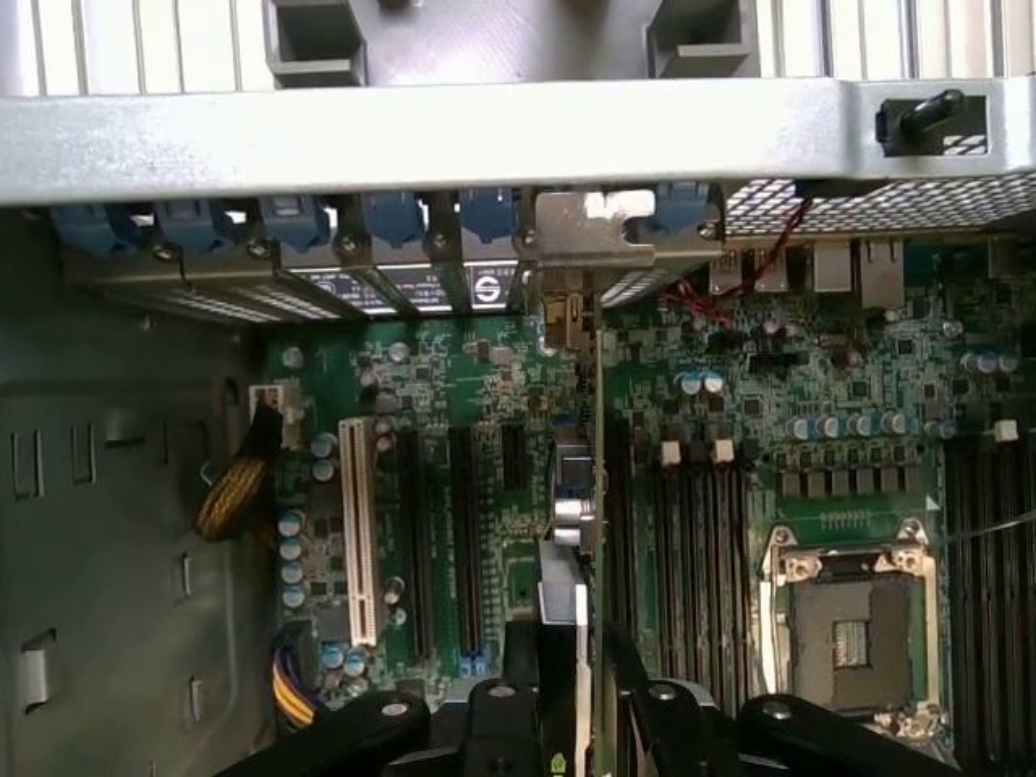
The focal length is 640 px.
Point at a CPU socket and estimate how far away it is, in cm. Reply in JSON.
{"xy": [850, 622], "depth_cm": 26.2}
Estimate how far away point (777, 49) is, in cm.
28.2
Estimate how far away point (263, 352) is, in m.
0.25
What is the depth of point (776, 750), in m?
0.09
